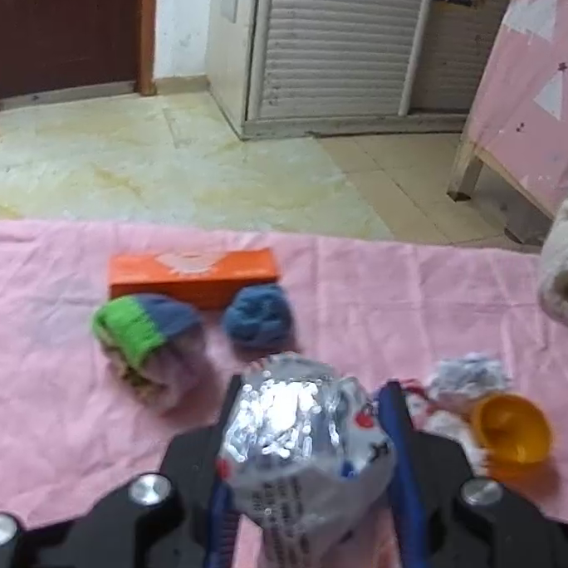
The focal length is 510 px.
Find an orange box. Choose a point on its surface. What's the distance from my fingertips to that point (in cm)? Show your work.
Where the fingertips would meet: pixel (312, 410), depth ≈ 13.1 cm
Orange box: pixel (203, 278), depth ≈ 26.4 cm
Ahead = object depth - fingertip depth = 26.4 - 13.1 = 13.3 cm
Right of the fingertips ≈ -5.8 cm
Down from the fingertips ≈ -3.4 cm
Straight-line distance = √(ahead² + right² + down²) = √(13.3² + (-5.8)² + (-3.4)²) = 14.9 cm
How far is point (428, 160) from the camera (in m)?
2.153
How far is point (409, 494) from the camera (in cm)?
8.1
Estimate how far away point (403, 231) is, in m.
1.726
